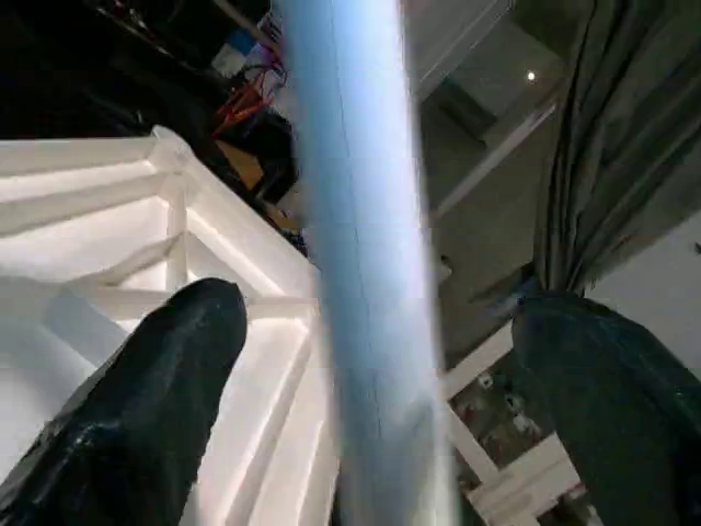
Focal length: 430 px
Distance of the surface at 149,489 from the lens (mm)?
64 mm
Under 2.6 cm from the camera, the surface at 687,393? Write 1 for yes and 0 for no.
0
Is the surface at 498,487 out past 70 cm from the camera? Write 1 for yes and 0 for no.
1
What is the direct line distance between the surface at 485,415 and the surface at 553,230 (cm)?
72.6 cm
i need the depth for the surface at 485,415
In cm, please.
123.4 cm
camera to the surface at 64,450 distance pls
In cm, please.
5.4 cm
